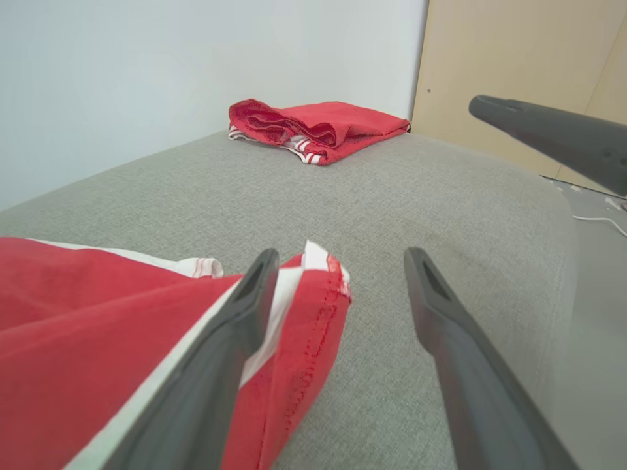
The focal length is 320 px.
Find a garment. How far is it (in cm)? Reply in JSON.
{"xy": [324, 131], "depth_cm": 36.3}
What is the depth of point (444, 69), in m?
1.300
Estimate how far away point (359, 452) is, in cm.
14.9
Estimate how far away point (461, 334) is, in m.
0.077
